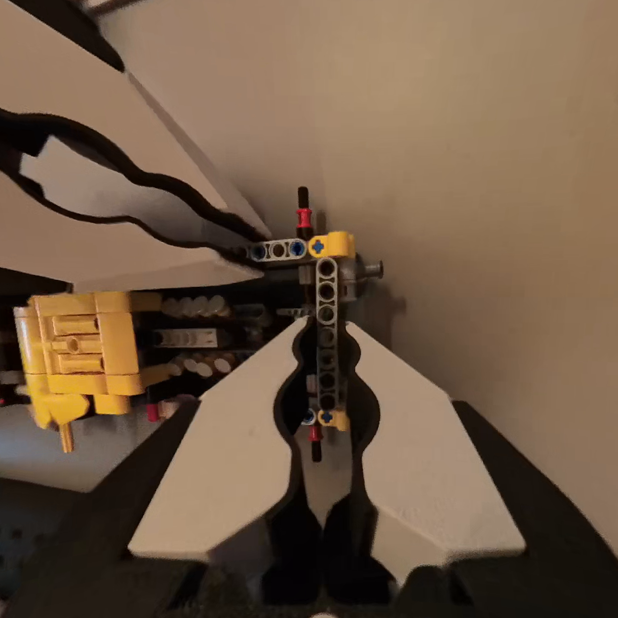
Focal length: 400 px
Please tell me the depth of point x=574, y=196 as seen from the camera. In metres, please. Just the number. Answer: 0.153
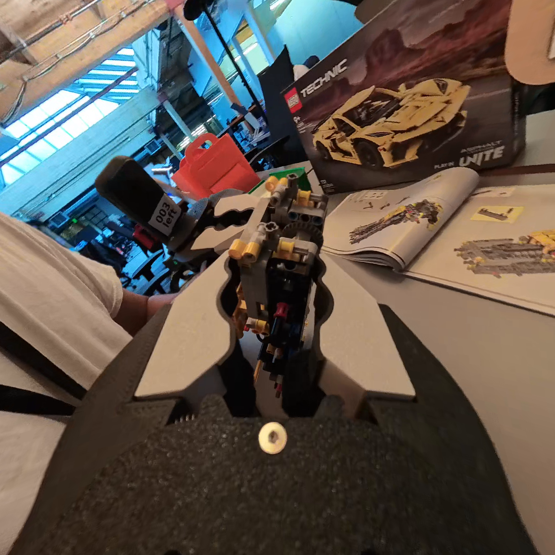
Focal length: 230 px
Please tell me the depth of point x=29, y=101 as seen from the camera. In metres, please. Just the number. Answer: 3.447
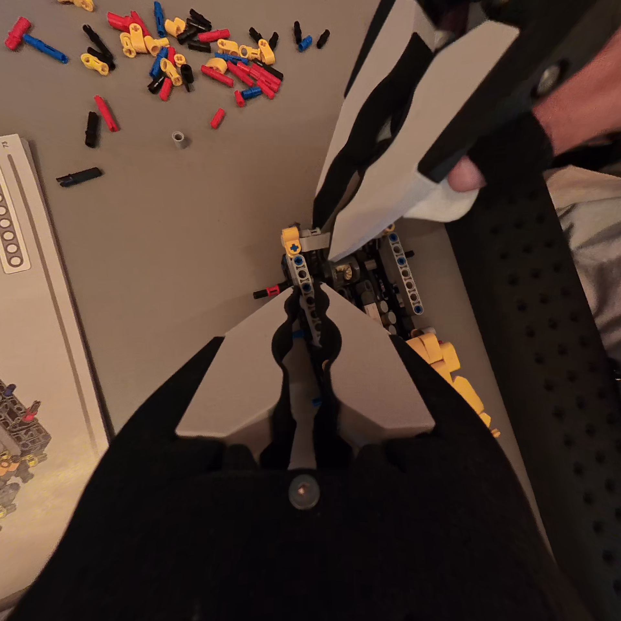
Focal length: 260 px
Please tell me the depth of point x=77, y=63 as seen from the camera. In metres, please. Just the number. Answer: 0.178
